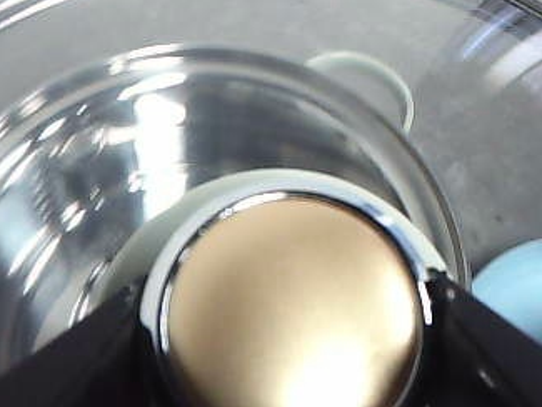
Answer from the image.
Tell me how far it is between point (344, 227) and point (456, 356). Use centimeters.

2.4 cm.

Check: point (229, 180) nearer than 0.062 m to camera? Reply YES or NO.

NO.

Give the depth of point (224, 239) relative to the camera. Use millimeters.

114 mm.

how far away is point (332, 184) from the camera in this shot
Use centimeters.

11.9 cm.

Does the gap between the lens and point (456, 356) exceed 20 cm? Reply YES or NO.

NO.

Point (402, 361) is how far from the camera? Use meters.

0.109 m.

